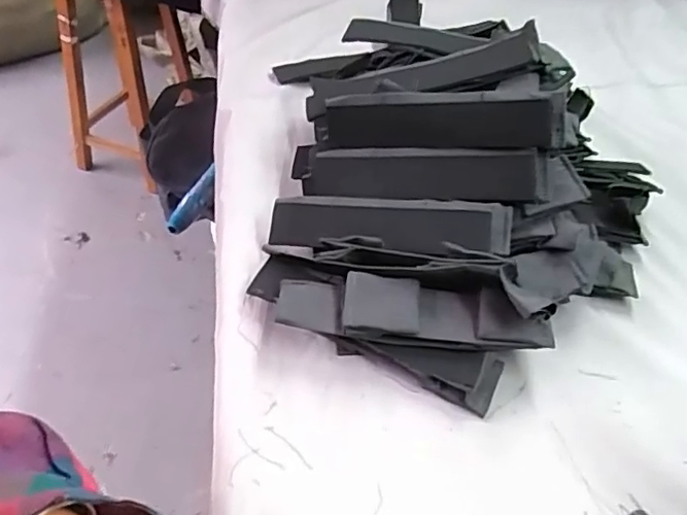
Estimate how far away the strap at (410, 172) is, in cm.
51.7
